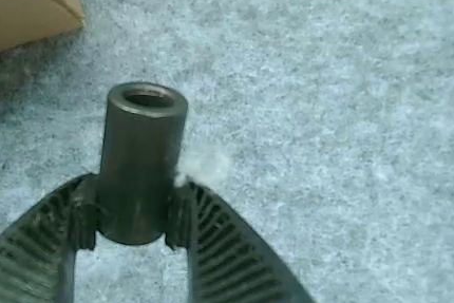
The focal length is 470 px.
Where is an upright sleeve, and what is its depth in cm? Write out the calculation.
Position in the image: (143, 161)
Opposite edges: (129, 243), (150, 82)
Size in the image = sqrt((150 - 129)^2 + (243 - 82)^2) = 162 px
Actual size: about 4.2 cm
Distance = focal length * actual size / size in the image = 470 * 4.2 / 162 = 12.2 cm
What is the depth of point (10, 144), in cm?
19.4
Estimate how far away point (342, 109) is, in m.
0.17
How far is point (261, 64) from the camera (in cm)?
18.0
